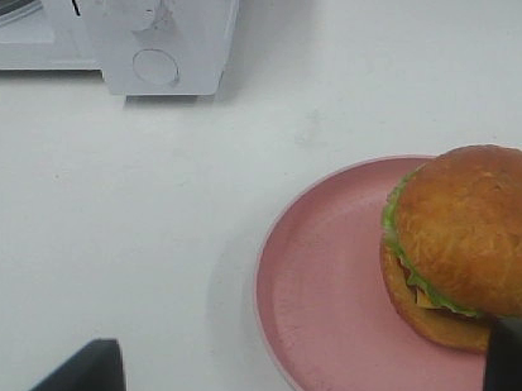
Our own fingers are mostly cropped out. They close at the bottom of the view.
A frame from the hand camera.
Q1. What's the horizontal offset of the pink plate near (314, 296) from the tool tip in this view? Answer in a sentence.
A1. The arm's lateral step to align the jaws with the pink plate near (314, 296) is 18mm right.

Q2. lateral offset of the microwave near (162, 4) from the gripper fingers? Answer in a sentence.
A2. I need to move sideways to line up with the microwave near (162, 4), and the move is 89mm left.

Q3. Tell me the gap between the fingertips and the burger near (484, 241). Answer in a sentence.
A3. The separation between the fingertips and the burger near (484, 241) measures 226mm.

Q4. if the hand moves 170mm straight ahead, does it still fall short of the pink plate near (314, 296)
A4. yes

